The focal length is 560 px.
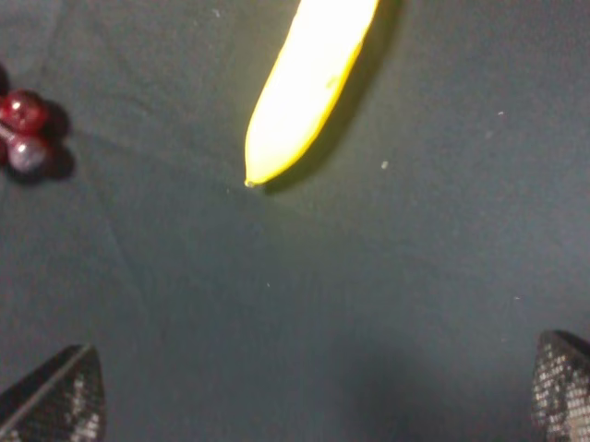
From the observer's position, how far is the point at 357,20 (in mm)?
245

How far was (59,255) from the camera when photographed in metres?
0.287

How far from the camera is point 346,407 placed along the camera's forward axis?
302 millimetres

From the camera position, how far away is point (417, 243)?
0.956 feet

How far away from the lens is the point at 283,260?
11.44 inches

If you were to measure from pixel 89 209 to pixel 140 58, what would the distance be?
7.9cm

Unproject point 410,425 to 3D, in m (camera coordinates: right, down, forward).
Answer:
(0.062, 0.110, 0.305)

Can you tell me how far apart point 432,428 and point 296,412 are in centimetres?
7.4

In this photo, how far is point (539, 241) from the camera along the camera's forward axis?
0.293 meters

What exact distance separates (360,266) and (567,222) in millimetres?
109

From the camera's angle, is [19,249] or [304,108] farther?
[19,249]

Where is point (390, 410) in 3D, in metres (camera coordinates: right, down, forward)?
(0.051, 0.101, 0.303)

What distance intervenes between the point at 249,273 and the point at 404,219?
0.279 feet

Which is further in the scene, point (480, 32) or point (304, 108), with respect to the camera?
point (480, 32)

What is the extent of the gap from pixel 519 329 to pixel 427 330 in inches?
1.92

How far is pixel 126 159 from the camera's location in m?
0.283

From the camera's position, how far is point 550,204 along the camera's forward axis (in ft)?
0.955

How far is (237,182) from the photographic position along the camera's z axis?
28.5 centimetres

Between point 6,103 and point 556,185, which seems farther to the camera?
point 556,185

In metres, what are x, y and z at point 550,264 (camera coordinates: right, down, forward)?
(0.133, 0.023, 0.295)

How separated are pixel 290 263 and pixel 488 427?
0.140 meters
